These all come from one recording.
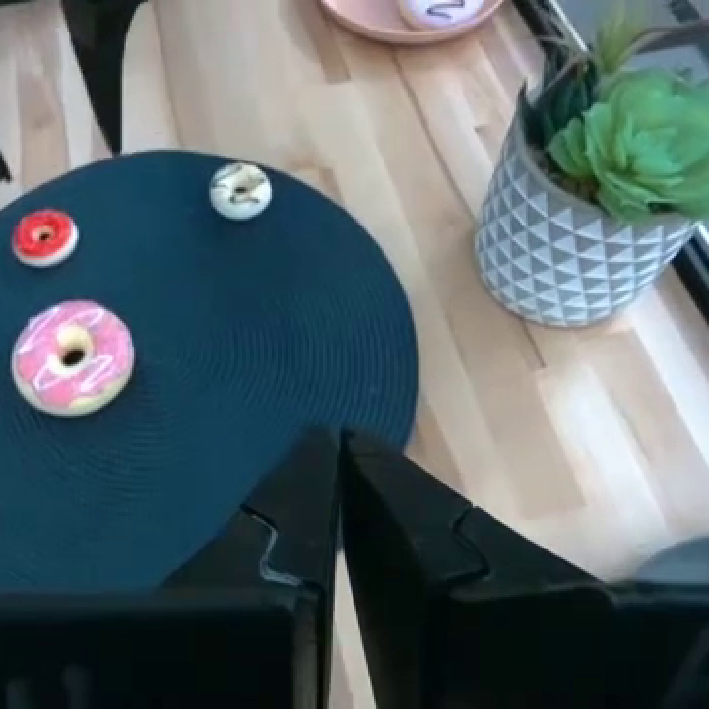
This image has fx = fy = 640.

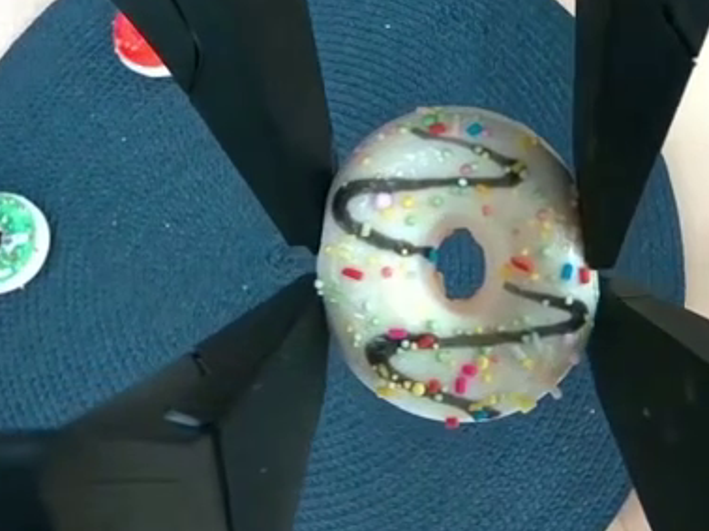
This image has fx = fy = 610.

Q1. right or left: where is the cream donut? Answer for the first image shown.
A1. Left

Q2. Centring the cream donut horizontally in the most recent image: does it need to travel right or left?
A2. Left

